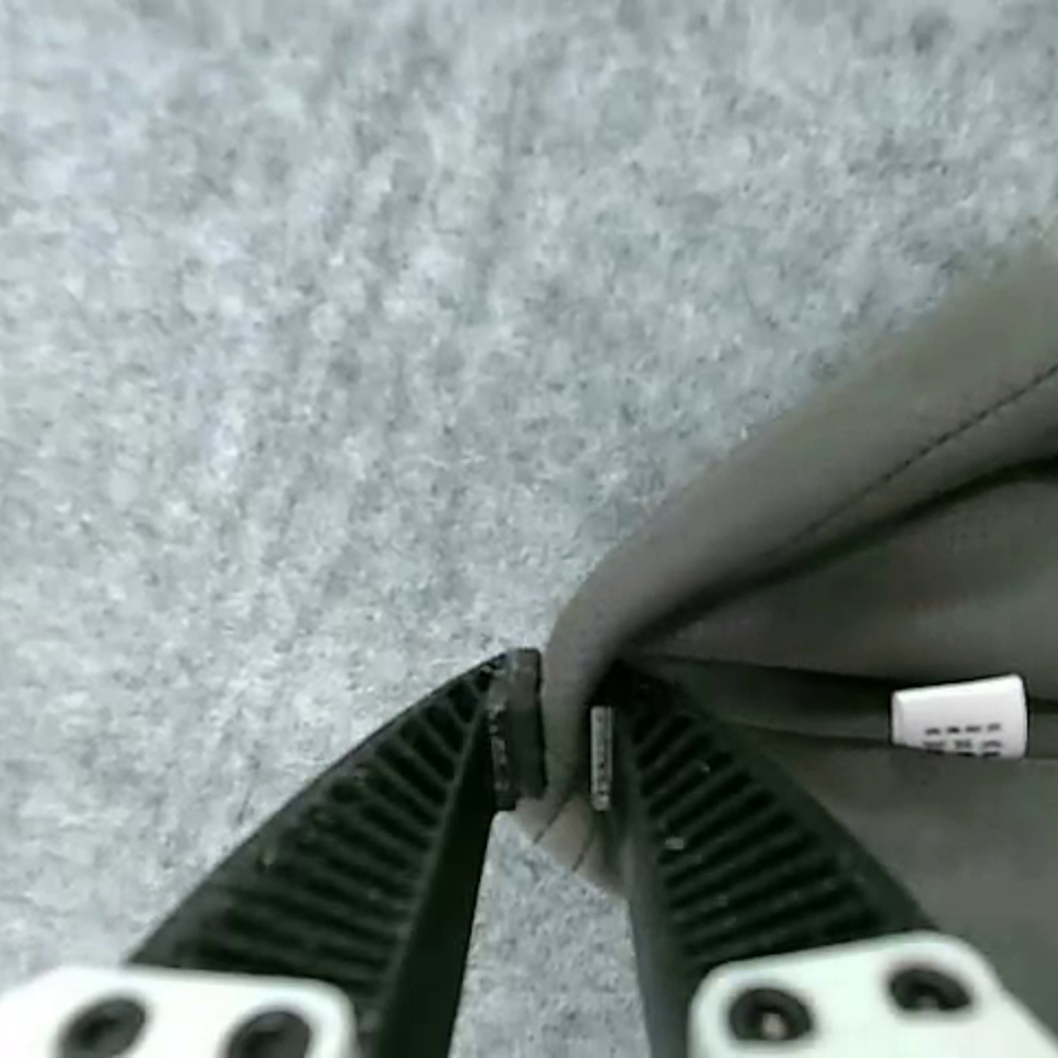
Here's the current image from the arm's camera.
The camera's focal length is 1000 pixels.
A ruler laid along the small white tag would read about 1.8 cm.
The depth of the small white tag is 13.5 cm.
